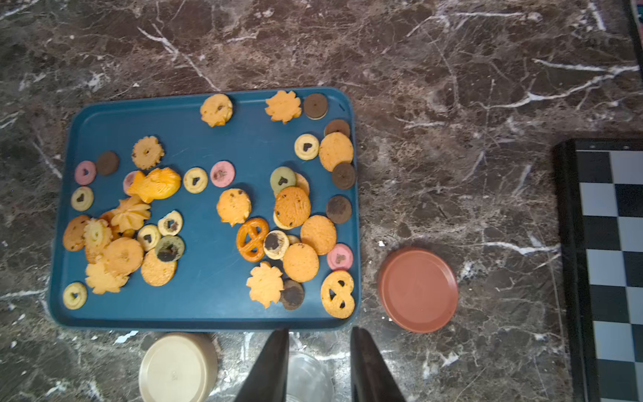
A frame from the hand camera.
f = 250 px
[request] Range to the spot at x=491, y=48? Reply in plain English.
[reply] About 321 mm.
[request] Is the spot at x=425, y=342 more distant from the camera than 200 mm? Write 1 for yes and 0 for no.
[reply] 1
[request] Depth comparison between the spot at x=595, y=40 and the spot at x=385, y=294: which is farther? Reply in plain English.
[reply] The spot at x=595, y=40 is the more distant one.
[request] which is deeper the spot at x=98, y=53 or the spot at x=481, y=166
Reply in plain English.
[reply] The spot at x=98, y=53 is farther.
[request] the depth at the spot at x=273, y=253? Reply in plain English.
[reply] 289 mm, roughly.
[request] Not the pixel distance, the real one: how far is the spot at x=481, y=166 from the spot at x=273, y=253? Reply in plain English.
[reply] It's about 264 mm.
